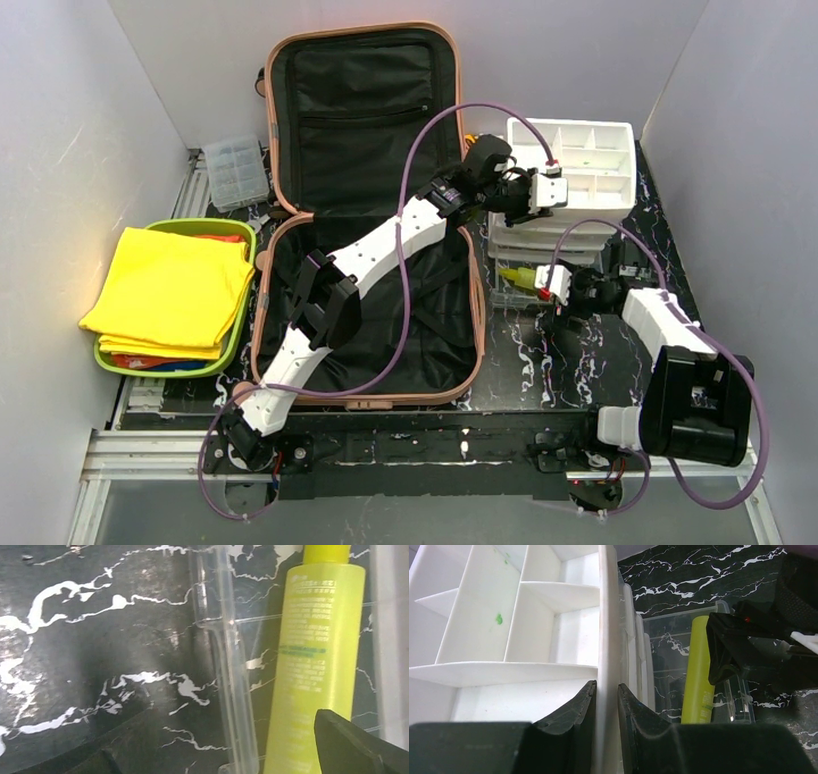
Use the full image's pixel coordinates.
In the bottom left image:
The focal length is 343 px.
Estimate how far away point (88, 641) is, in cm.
16.8
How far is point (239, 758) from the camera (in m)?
0.203
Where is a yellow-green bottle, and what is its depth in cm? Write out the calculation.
Pixel: (316, 638)
Opposite edges: (276, 668), (354, 676)
Size in the image = √((354 - 276)² + (676 - 668)²) = 78 px
Actual size ≈ 4.1 cm
Depth = focal length · actual size / size in the image = 343 · 4.1 / 78 = 18.0 cm
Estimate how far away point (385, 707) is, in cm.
23.8
